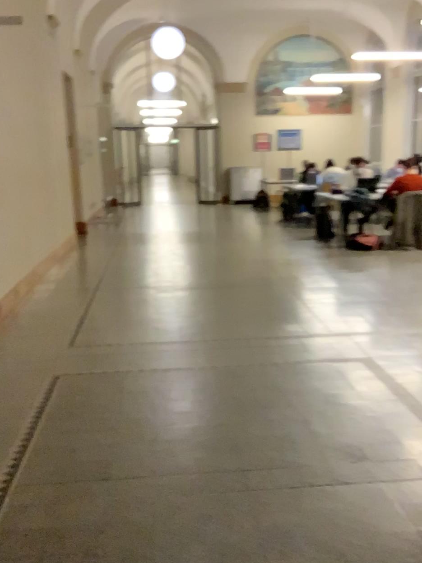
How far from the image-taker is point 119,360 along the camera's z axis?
16.1 ft

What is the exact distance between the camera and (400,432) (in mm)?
3569

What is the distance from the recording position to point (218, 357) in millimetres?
4936

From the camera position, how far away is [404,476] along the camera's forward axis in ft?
10.1

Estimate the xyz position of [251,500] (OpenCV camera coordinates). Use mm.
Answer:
(167, 897, 2926)

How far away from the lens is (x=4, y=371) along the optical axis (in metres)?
4.77

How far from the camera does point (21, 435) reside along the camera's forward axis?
3.69 meters

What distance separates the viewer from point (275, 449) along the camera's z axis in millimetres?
3434

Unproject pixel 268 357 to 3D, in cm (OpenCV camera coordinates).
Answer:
(39, 52, 491)

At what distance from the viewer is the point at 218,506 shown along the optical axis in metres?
2.88

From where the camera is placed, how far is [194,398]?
4.18 metres

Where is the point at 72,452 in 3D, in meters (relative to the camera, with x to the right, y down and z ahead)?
(-0.66, 0.82, 3.46)
